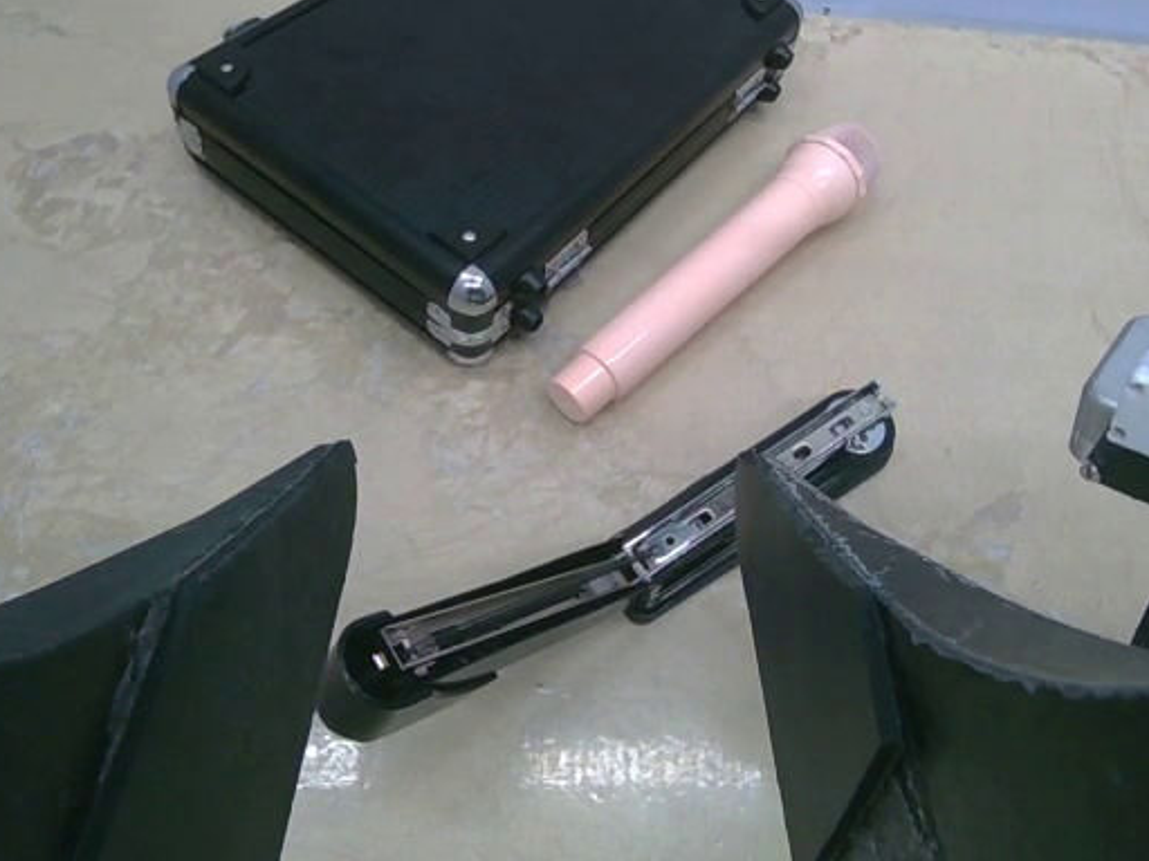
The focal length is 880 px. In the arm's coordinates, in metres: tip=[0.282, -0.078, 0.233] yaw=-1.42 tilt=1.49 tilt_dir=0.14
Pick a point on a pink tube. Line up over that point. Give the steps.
Pink tube: pixel (831, 167)
Going straight down, the gripper lands at: (510, 750)
Gap right in the picture ≈ 0.154 m
Gap up in the picture ≈ 0.274 m
Picture right, in the arm's axes = (cos(yaw), sin(yaw)) = (cos(-1.42), sin(-1.42)) = (0.150, -0.989)
Picture up, in the arm's axes = (-sin(yaw), cos(yaw)) = (0.989, 0.150)
Move = gap right × picture right + gap up × picture up = 0.154 × (0.150, -0.989) + 0.274 × (0.989, 0.150) = (0.294, -0.111) m
Target = tip + move = (0.282, -0.078) + (0.294, -0.111) = (0.576, -0.189) m
Distance to move = √(0.294² + (-0.111)²) = 0.314 m
Lined up before the move (within 0.02 m)? 0.314 ≥ 0.02, so no
